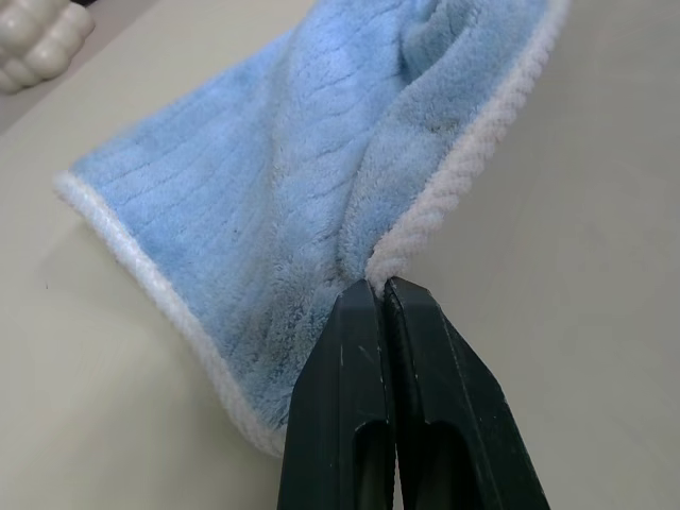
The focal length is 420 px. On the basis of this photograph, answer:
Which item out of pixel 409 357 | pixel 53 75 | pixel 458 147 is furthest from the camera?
pixel 53 75

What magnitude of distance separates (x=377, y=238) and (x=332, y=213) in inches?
0.85

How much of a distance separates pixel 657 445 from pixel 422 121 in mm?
94

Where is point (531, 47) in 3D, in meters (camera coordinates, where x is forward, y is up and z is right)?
(0.120, 0.060, 0.055)

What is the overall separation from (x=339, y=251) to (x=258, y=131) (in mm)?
91

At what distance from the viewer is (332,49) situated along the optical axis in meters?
0.158

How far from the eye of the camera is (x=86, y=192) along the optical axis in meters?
0.172

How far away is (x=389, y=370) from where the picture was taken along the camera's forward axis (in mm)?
71

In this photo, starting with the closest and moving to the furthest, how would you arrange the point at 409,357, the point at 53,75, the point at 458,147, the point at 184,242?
1. the point at 409,357
2. the point at 458,147
3. the point at 184,242
4. the point at 53,75

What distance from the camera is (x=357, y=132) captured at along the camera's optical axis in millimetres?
137

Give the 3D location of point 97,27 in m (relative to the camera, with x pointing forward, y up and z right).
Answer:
(0.417, 0.232, -0.245)

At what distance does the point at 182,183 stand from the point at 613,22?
170mm

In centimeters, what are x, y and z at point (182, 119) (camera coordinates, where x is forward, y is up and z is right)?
(19.2, 6.3, -7.3)

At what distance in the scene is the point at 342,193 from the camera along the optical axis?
121 millimetres

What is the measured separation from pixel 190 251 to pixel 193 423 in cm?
6.1

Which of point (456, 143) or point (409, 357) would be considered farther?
point (456, 143)

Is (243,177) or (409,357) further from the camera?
(243,177)

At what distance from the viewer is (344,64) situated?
0.154 metres

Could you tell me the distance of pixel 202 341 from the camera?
0.128 metres

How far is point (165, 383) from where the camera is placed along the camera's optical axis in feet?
0.460

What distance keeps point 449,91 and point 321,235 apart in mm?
53

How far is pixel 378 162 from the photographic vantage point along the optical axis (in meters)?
0.112
